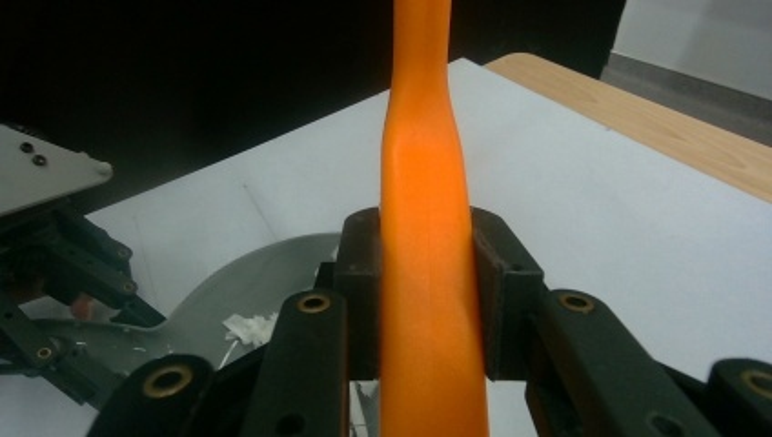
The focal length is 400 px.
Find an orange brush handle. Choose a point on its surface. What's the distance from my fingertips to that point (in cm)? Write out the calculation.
Where the fingertips would meet: at (416, 241), depth ≈ 11.2 cm
Orange brush handle: at (432, 374), depth ≈ 7.7 cm
Forward = object depth − fingertip depth = 7.7 − 11.2 = -3.5 cm
Right of the fingertips ≈ 0.0 cm
Down from the fingertips ≈ 2.4 cm
Straight-line distance = √(forward² + right² + down²) = √((-3.5)² + 0.0² + 2.4²) = 4.2 cm
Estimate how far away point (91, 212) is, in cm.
38.0
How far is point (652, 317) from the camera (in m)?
0.229
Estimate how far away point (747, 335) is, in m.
0.216
